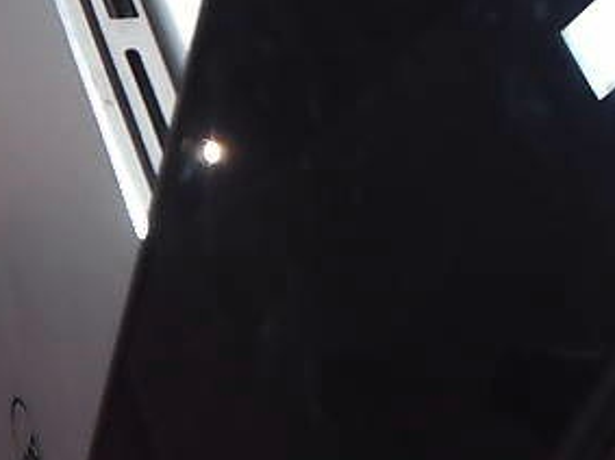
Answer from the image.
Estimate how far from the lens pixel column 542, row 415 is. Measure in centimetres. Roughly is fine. 9
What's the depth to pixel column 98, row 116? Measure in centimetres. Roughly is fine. 19
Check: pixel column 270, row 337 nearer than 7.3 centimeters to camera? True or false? False.
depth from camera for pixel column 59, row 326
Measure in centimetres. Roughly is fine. 24
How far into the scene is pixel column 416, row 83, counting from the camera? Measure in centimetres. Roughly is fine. 10
